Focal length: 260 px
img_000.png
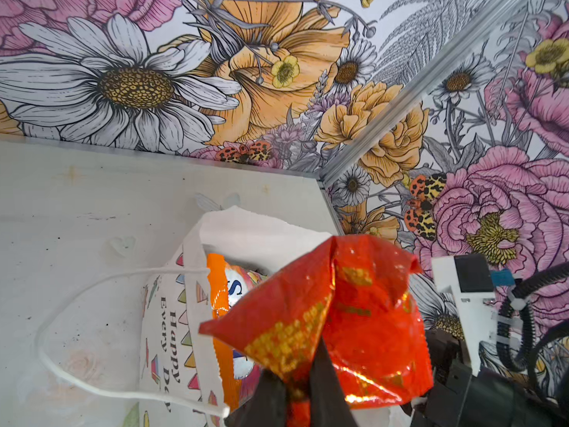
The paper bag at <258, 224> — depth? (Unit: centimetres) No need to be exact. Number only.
26
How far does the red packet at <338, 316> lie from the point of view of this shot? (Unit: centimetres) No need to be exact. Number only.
9
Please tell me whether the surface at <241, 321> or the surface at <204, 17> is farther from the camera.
surface at <204, 17>
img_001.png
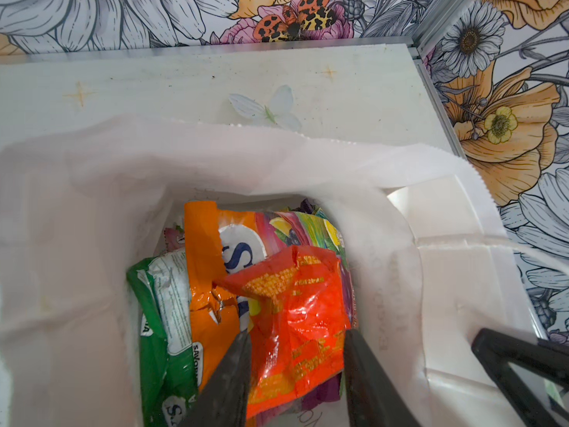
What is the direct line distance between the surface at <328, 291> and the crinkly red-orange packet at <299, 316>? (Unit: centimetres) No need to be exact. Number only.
2
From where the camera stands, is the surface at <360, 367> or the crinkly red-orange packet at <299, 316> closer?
surface at <360, 367>
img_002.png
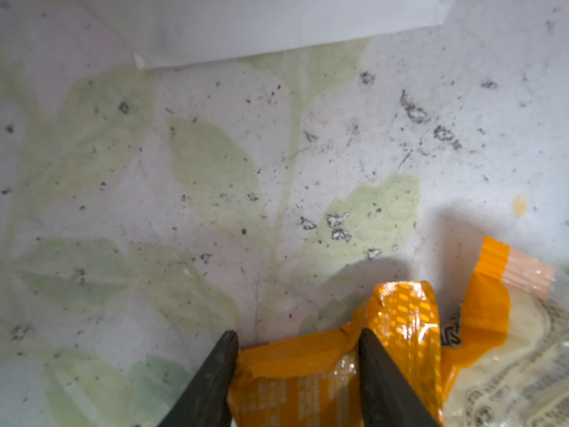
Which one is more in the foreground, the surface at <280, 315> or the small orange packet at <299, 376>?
small orange packet at <299, 376>
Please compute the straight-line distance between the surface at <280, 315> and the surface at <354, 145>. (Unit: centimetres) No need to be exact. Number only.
7
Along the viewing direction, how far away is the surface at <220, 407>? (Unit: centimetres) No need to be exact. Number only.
7
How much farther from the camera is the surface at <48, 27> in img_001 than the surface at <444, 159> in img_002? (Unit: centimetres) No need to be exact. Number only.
24
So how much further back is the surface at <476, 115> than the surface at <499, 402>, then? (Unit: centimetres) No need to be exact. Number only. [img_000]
34
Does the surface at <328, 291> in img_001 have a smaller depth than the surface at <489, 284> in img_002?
No.
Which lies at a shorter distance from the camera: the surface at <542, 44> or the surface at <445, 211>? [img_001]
surface at <445, 211>
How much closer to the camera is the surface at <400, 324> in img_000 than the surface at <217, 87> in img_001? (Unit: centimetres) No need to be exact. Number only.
31
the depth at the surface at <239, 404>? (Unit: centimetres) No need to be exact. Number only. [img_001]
8
